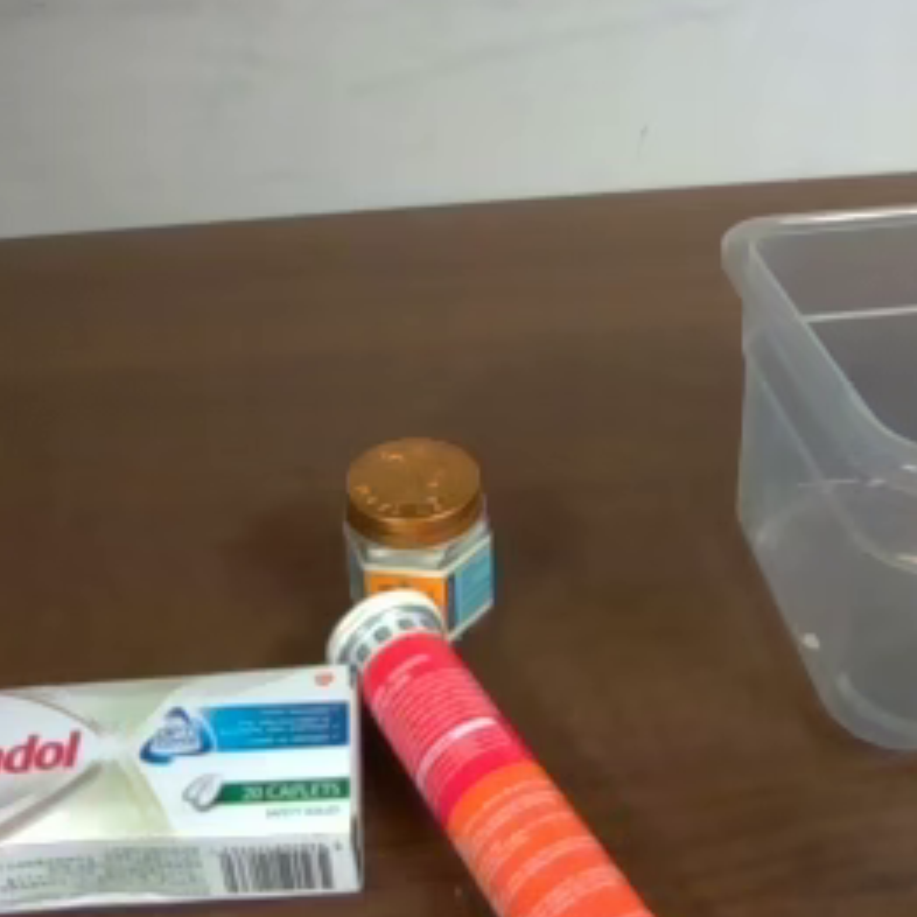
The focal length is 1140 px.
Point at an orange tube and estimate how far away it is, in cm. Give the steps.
Pixel: (519, 852)
Edge pixels: (470, 865), (564, 798)
Apparent size = sqrt((564 - 470)^2 + (865 - 798)^2) = 115 px
True size: about 2.6 cm
Depth = focal length * true size / apparent size = 1140 * 2.6 / 115 = 25.8 cm
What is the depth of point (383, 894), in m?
0.269
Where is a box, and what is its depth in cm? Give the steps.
Pixel: (138, 792)
Edge pixels: (99, 685), (113, 901)
Apparent size = sqrt((113 - 99)^2 + (901 - 685)^2) = 216 px
True size: about 5.3 cm
Depth = focal length * true size / apparent size = 1140 * 5.3 / 216 = 28.0 cm
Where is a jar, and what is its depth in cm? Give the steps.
Pixel: (418, 530)
Edge pixels: (348, 537), (488, 537)
Apparent size = 488 - 348 = 140 px
True size: about 4.0 cm
Depth = focal length * true size / apparent size = 1140 * 4.0 / 140 = 32.6 cm
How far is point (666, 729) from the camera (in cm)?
30.8
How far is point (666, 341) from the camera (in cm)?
48.6
